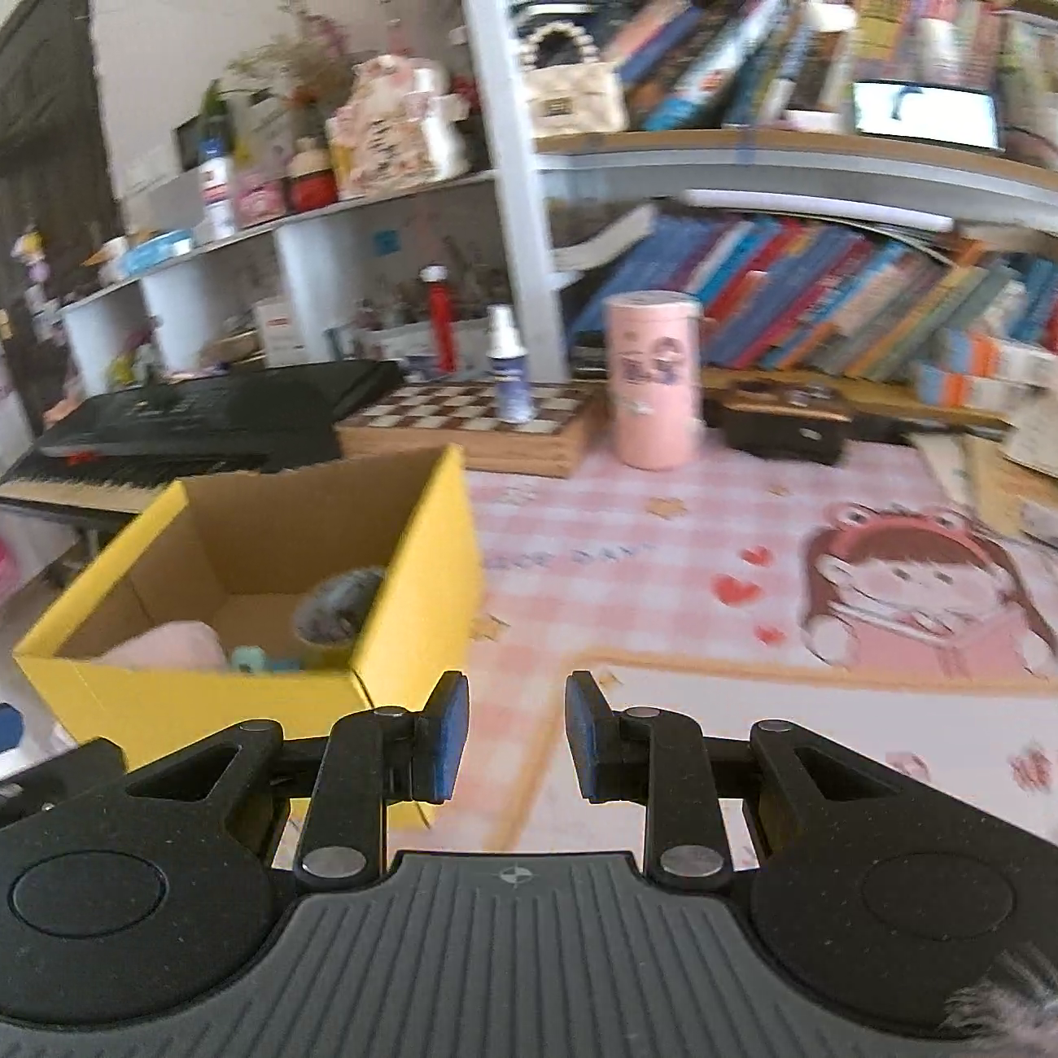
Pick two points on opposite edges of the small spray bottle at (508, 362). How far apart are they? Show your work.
True size ≈ 11.7 cm
Opposite edges: (501, 305), (516, 423)
Apparent size = √((516 - 501)² + (423 - 305)²) = 119 px
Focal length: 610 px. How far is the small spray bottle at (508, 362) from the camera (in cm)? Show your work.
Distance = focal length · true size / apparent size = 610 · 11.7 / 119 = 60.0 cm
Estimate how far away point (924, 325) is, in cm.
54.3
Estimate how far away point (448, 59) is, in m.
0.614
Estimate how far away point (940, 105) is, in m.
0.367
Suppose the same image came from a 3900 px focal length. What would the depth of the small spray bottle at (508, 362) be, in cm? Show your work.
Distance = focal length · true size / apparent size = 3900 · 11.7 / 119 = 383.4 cm
